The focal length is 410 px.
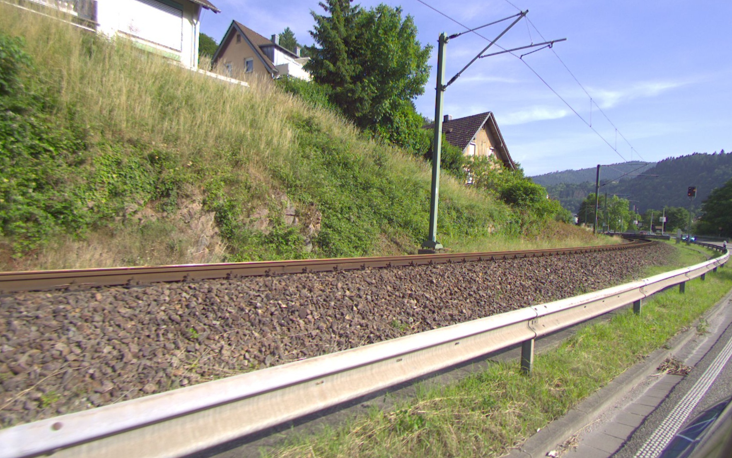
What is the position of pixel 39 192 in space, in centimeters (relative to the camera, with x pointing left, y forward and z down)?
(623, 775, -68)

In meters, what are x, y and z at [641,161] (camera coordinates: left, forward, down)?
(-26.50, 40.07, -6.24)

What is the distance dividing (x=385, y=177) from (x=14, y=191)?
13660 millimetres

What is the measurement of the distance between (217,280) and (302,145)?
11.5 meters

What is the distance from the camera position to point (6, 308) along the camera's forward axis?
316 cm

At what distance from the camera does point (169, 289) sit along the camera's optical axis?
13.2ft

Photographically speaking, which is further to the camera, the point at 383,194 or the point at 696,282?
the point at 383,194

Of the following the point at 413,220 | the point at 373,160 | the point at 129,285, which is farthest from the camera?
the point at 373,160

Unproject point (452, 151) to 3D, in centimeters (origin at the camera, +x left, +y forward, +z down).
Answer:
(-646, 3074, -557)

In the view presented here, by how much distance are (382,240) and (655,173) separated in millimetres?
36536

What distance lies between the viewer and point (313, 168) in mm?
13664

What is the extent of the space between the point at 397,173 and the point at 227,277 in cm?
1633

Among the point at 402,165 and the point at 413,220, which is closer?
the point at 413,220

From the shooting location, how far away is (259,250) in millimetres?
10619

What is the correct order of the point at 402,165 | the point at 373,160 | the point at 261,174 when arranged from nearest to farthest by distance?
the point at 261,174 < the point at 373,160 < the point at 402,165

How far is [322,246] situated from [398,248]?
4038mm

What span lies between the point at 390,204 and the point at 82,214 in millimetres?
11871

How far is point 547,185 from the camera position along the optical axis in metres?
32.8

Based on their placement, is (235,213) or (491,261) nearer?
(491,261)

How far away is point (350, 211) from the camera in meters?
14.6

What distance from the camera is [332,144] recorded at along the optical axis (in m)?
17.2

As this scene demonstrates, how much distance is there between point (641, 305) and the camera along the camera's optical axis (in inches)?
273

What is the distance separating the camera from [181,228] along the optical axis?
953 centimetres
